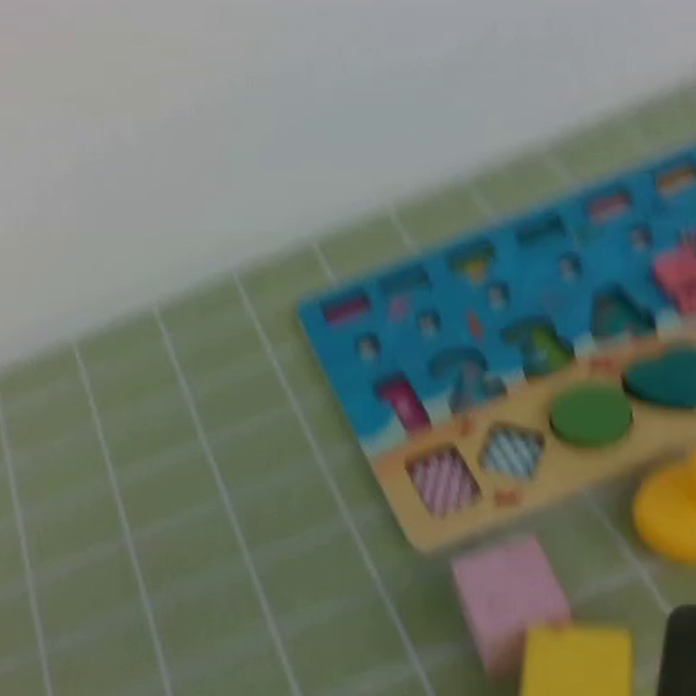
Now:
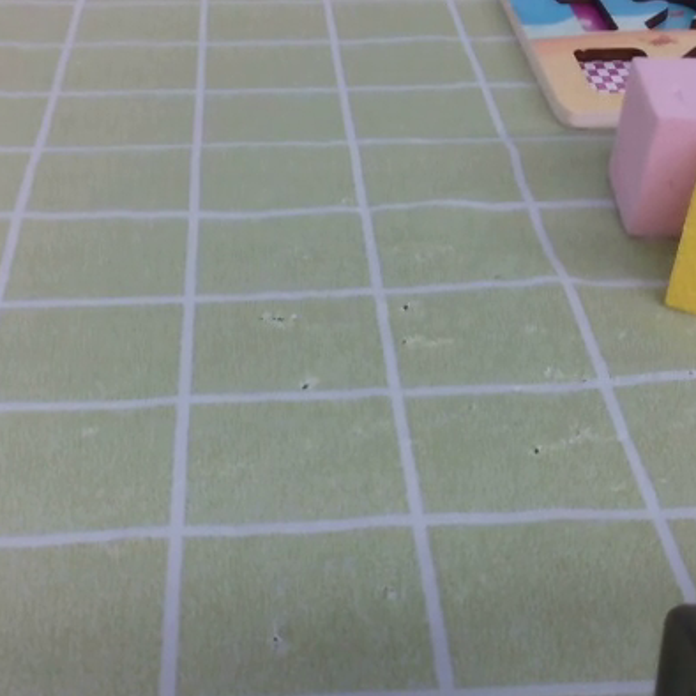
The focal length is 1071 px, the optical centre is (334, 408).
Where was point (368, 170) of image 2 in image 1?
[295, 664]
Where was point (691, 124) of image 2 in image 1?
[502, 629]
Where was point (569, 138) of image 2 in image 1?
[427, 573]
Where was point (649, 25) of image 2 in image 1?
[452, 405]
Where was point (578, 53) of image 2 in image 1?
[407, 465]
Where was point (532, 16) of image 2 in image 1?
[364, 424]
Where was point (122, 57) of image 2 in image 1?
[77, 582]
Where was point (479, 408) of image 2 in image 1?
out of view
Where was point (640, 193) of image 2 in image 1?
[487, 664]
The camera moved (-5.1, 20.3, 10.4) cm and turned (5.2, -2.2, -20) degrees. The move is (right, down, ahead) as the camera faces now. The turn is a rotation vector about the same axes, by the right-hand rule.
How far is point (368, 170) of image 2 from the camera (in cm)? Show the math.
Match in image 1: (295, 664)
Lens distortion: small
Corrected for the turn = (295, 664) rotated by (-5.2, 2.2, 20) degrees = (231, 744)
Shift in y = 744 − 170 = 574 px
Pixels from centre = 744 − 408 = 336 px
Depth = (focal length × move down − pixels from centre × move ahead) / shift = (1071 × 20.3 − 336 × 10.4) / 574 = (21741.3 − 3494.4) / 574 = 18246.9 / 574 = 31.8 cm
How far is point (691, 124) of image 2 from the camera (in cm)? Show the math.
Match in image 1: (502, 629)
Lens distortion: small
Corrected for the turn = (502, 629) rotated by (-5.2, 2.2, 20) degrees = (443, 785)
Shift in y = 785 − 124 = 661 px
Pixels from centre = 785 − 408 = 377 px
Depth = (focal length × move down − pixels from centre × move ahead) / shift = (1071 × 20.3 − 377 × 10.4) / 661 = (21741.3 − 3920.8) / 661 = 17820.5 / 661 = 27.0 cm
